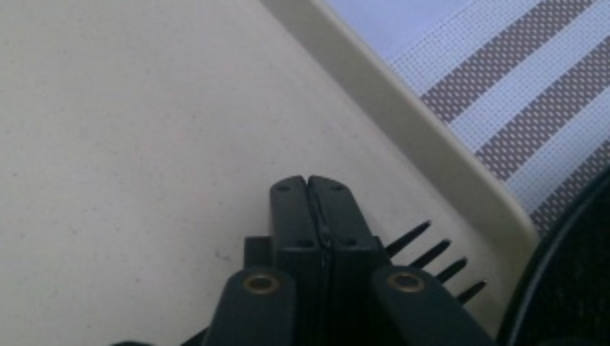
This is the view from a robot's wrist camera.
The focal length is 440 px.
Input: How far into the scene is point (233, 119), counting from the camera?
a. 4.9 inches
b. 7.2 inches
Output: a. 4.9 inches
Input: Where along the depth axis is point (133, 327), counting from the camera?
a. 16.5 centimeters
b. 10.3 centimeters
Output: b. 10.3 centimeters
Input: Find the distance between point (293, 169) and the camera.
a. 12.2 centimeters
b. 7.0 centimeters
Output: a. 12.2 centimeters
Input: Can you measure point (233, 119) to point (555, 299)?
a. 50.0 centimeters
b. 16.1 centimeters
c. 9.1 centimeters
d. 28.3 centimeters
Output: c. 9.1 centimeters
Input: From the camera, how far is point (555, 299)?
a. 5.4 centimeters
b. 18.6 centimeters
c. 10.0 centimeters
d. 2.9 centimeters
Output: c. 10.0 centimeters
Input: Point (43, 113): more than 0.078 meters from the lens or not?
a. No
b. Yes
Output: b. Yes
